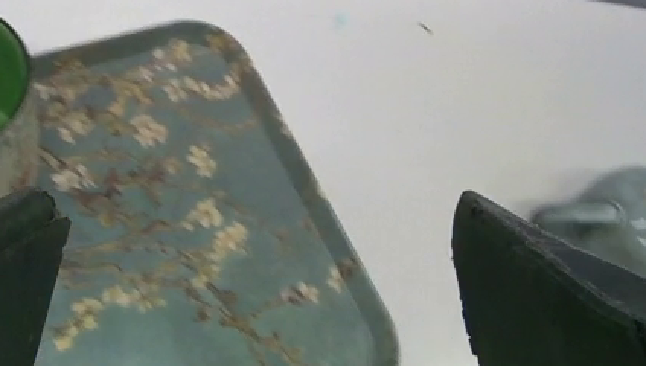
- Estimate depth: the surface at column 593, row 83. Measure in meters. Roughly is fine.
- About 0.65m
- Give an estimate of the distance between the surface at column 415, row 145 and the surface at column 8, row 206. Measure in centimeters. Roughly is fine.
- About 44cm
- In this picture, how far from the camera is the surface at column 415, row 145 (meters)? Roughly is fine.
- About 0.54m
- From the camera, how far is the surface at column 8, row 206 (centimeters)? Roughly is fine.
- About 12cm
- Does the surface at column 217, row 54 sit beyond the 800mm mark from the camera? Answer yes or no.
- No
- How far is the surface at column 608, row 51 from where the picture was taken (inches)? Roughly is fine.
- About 27in
